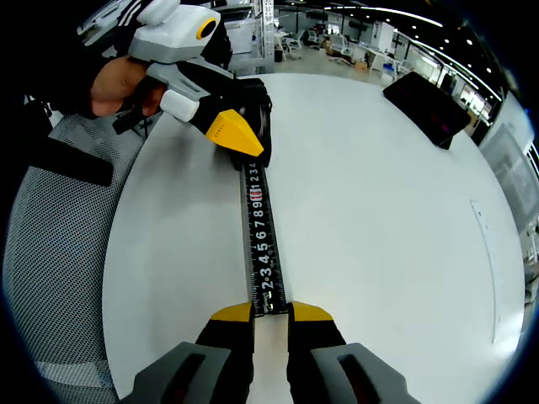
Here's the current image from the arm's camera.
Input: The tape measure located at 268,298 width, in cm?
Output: It measures about 2.4 cm.
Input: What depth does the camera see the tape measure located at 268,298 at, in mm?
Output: Depth: 106 mm.
